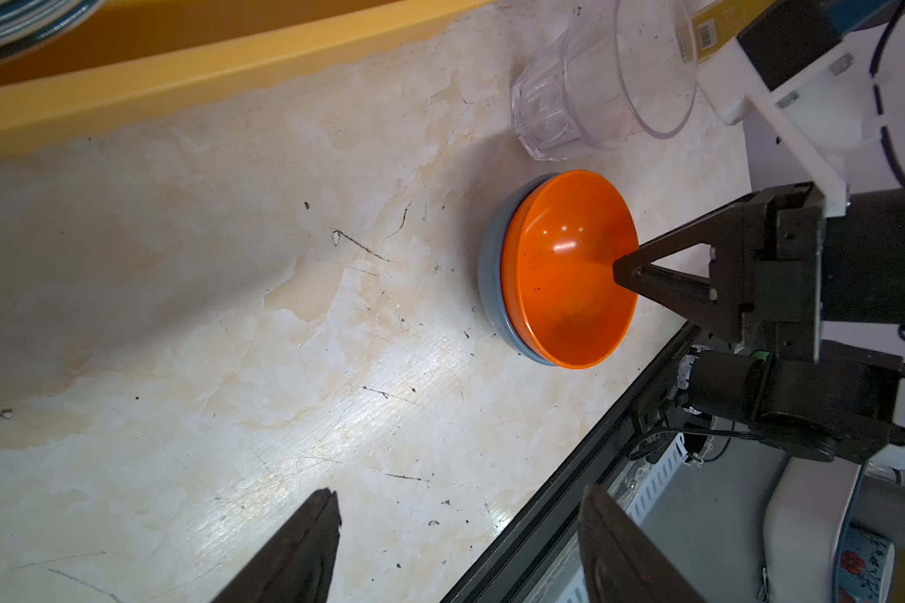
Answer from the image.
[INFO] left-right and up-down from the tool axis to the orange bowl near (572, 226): right by 0.08 m, up by 0.02 m
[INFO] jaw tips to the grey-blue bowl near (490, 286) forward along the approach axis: 0.14 m
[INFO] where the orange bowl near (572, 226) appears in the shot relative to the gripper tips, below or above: above
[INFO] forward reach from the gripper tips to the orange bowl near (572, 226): 0.18 m
